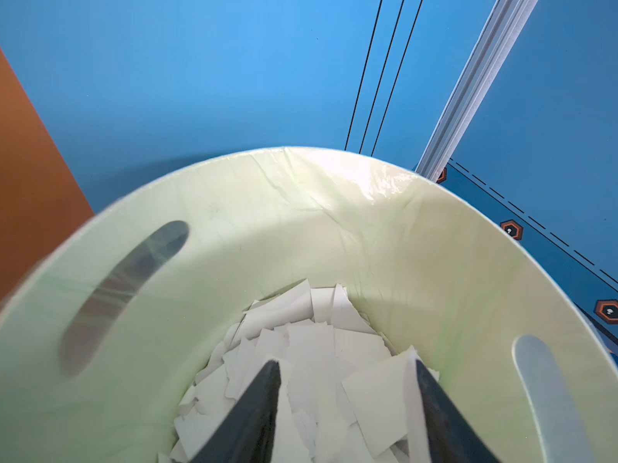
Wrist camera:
In a straight line, how far is the takeout receipts at [322, 348] from the fingertips in mm?
Something like 223 millimetres.

